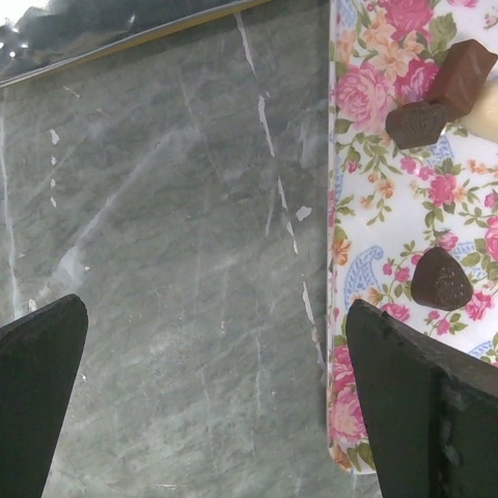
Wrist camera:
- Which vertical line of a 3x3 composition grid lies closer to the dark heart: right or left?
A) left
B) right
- B)
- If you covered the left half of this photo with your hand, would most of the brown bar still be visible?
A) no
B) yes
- B)
